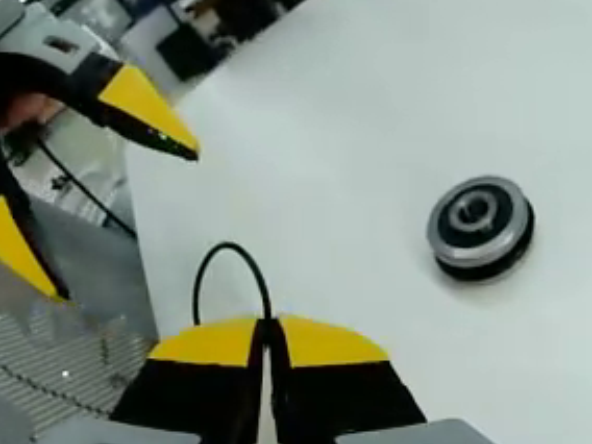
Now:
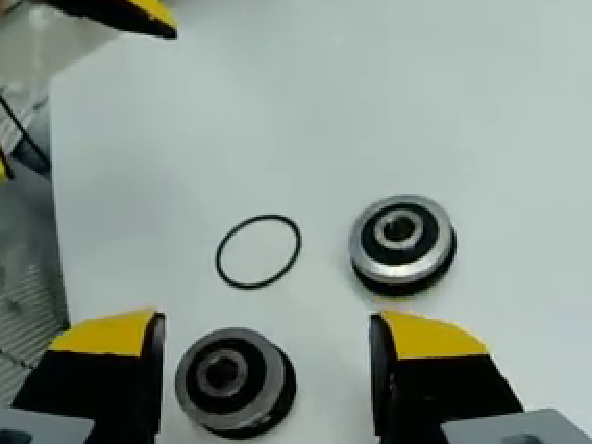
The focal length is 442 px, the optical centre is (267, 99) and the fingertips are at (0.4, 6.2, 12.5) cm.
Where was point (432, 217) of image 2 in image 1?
[504, 193]
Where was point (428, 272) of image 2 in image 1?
[508, 247]
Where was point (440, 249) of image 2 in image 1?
[517, 222]
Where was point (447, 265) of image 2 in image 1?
[528, 237]
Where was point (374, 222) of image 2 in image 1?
[448, 209]
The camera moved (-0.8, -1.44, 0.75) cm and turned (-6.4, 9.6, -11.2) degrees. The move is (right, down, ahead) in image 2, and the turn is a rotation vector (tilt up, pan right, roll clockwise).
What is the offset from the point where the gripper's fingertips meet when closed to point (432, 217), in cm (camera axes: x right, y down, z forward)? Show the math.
Same point in image 1: (504, 193)
Lens distortion: too large to triangulate
Depth ≈ 16.4 cm
Right of the camera ≈ 6.6 cm
Down from the camera ≈ 4.8 cm
Offset = (right, down, depth) - fingertips = (6.6, 4.8, 16.4) - (0.4, 6.2, 12.5) = (6.2, -1.4, 3.9) cm
If I closed now, would that point be between the fingertips? no
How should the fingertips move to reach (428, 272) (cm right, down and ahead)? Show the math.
Same point in image 1: (508, 247)
Lens distortion: too large to triangulate
Depth ≈ 14.9 cm
Right of the camera ≈ 6.0 cm
Down from the camera ≈ 6.5 cm
Offset = (right, down, depth) - fingertips = (6.0, 6.5, 14.9) - (0.4, 6.2, 12.5) = (5.6, 0.3, 2.4) cm
If I closed now, would that point be between the fingertips? no
